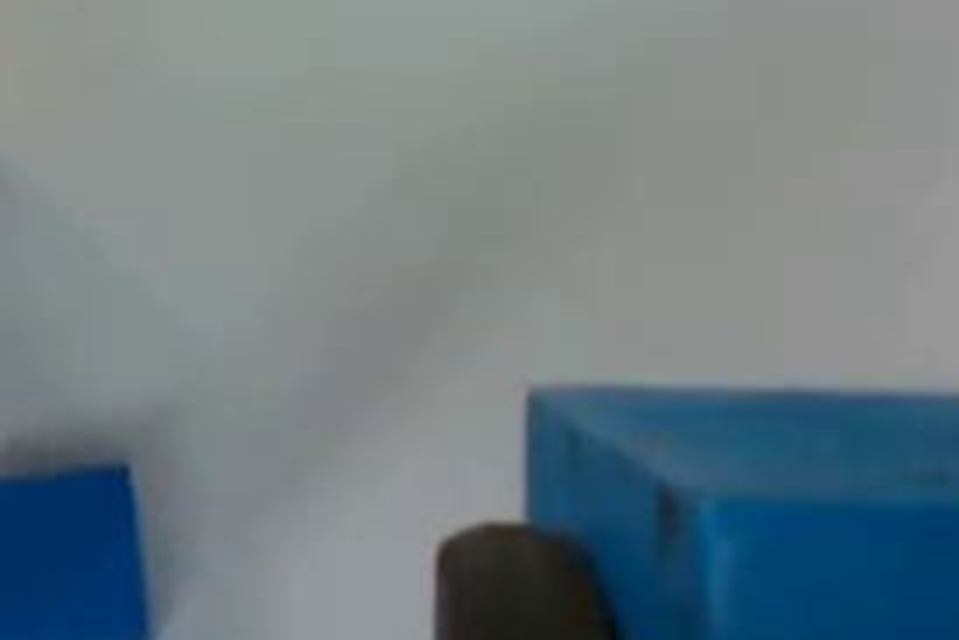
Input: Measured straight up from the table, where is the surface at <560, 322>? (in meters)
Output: Approximately 0.000 m
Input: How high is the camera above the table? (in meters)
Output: Approximately 0.373 m
